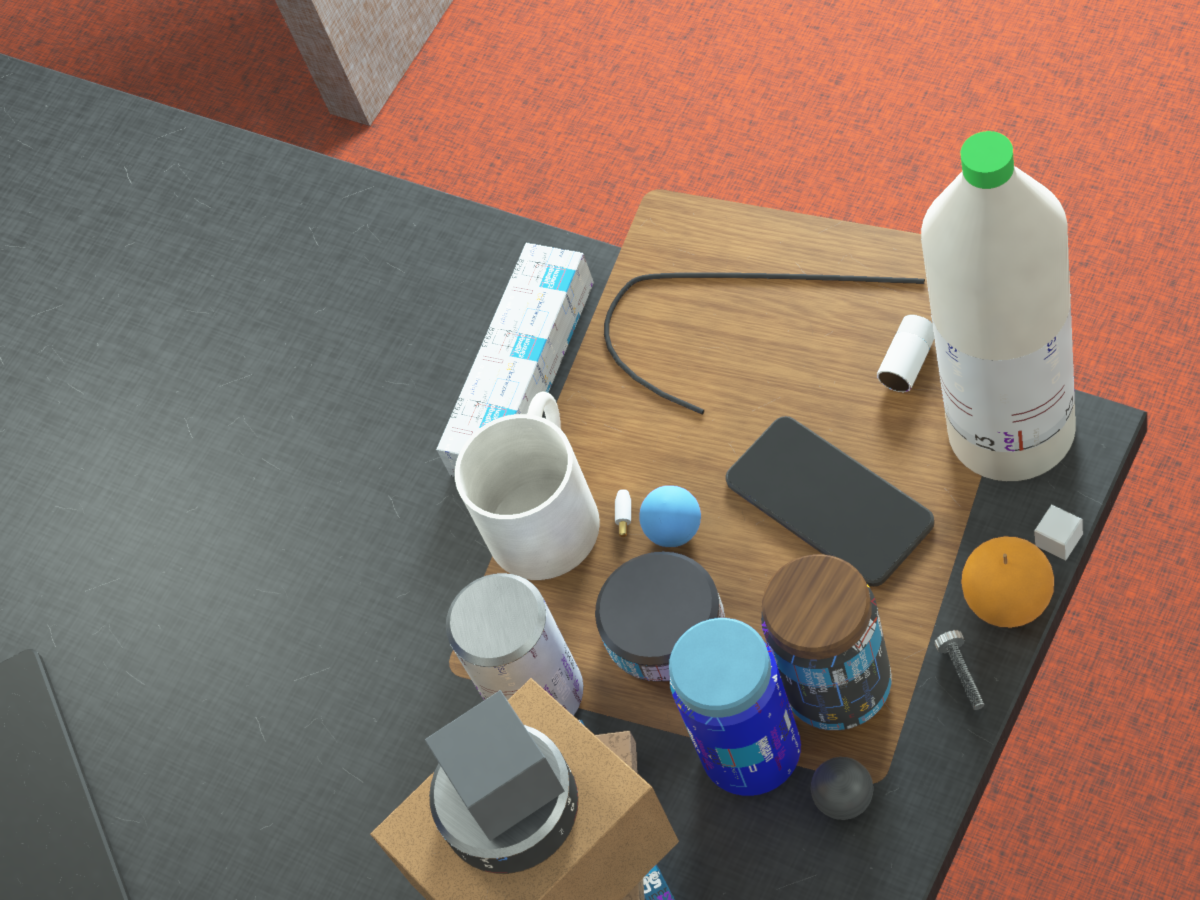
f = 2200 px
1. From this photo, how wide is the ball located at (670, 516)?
About 0.04 m, judging by the image.
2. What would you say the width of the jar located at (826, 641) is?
Looks like 0.07 m.
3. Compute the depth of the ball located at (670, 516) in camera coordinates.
Around 1.51 m.
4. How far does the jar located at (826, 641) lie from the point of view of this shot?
The depth is 1.34 m.
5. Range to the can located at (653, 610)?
1.48 m or so.
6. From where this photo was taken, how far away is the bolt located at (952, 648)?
Looks like 1.44 m.
